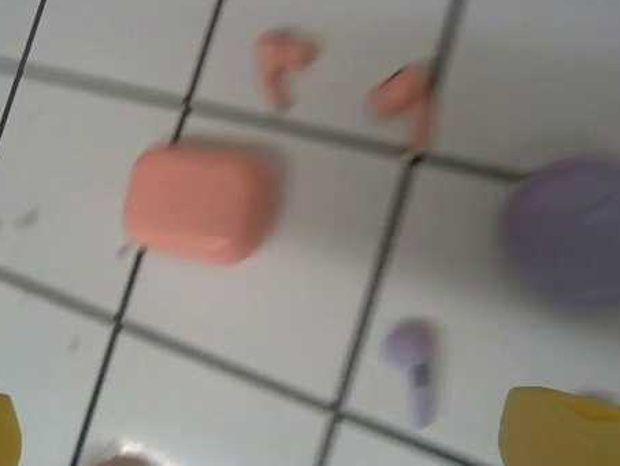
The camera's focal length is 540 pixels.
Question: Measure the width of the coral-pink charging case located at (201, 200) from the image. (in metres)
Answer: Around 0.060 m, I'd say.

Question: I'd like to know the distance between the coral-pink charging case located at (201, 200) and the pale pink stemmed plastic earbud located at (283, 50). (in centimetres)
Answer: Somewhere around 7.0 cm.

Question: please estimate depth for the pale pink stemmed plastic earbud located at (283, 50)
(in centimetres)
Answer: Estimated at 21.8 cm.

